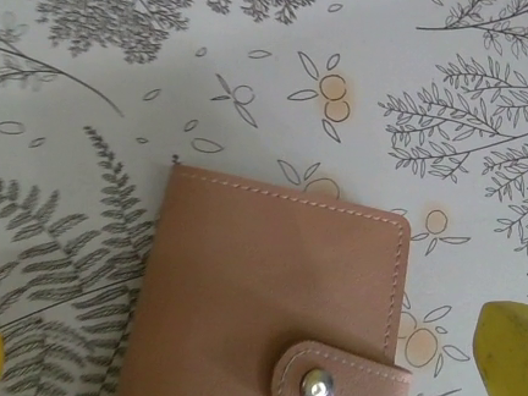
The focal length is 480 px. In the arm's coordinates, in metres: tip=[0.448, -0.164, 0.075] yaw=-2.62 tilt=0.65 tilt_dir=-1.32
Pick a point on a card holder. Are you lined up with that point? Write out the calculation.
Card holder: at (260, 303)
Going straight down, the gripper lands at: (209, 306)
Gap right in the picture ≈ 0.014 m
Gap up in the picture ≈ 0.000 m
Picture right, in the arm's axes = (cos(yaw), sin(yaw)) = (cos(-2.62), sin(-2.62)) = (-0.867, -0.498)
Picture up, in the arm's axes = (-sin(yaw), cos(yaw)) = (0.498, -0.867)
Move = gap right × picture right + gap up × picture up = 0.014 × (-0.867, -0.498) + 0.000 × (0.498, -0.867) = (-0.012, -0.007) m
New position = tip + move = (0.448, -0.164) + (-0.012, -0.007) = (0.436, -0.171) m
Length of the move = √((-0.012)² + (-0.007)²) = 0.014 m
Lined up (within 0.02 m)? 0.014 < 0.02, so yes
